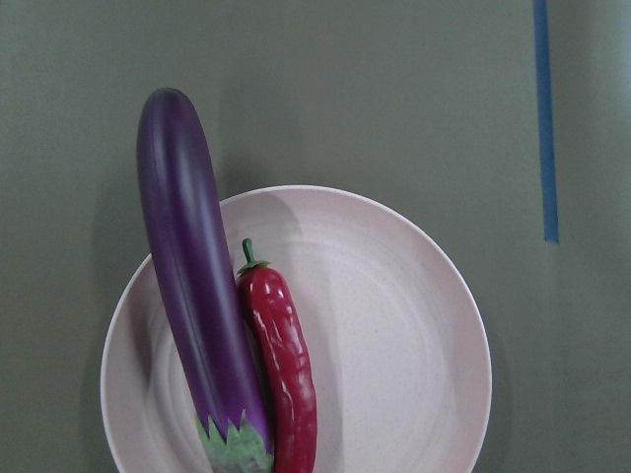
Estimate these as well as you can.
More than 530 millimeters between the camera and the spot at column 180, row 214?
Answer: No
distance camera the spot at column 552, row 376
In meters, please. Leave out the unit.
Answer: 0.303
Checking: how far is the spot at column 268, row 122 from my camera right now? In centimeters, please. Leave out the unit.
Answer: 32.6
